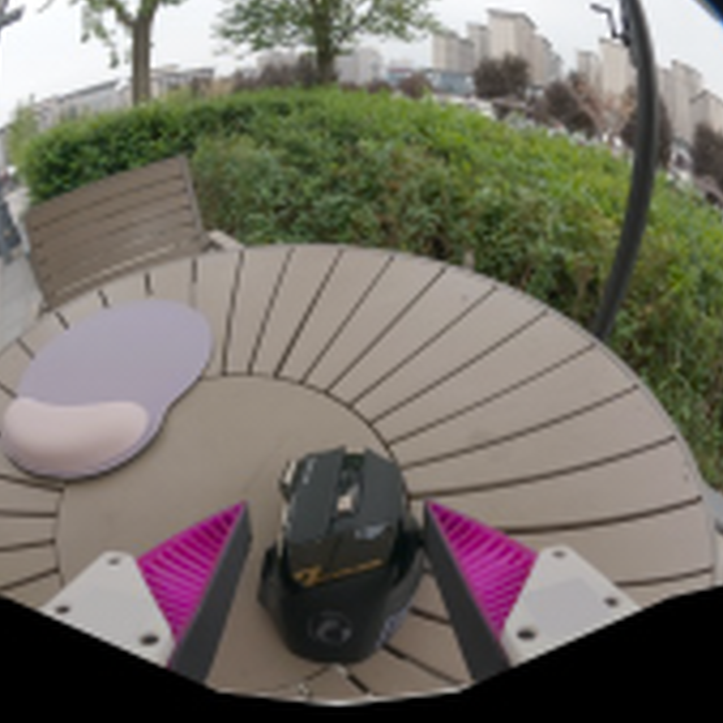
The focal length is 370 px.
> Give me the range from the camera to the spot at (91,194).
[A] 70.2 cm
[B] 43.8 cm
A
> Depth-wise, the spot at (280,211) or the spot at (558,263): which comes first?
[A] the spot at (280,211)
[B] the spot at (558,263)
B
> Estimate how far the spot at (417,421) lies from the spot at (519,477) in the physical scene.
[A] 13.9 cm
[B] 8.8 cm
B
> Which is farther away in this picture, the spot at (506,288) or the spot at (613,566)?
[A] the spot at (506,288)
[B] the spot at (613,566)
A
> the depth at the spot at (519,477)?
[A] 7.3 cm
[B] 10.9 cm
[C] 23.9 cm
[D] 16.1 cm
C
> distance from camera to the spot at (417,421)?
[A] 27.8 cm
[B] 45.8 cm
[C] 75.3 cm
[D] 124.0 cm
A
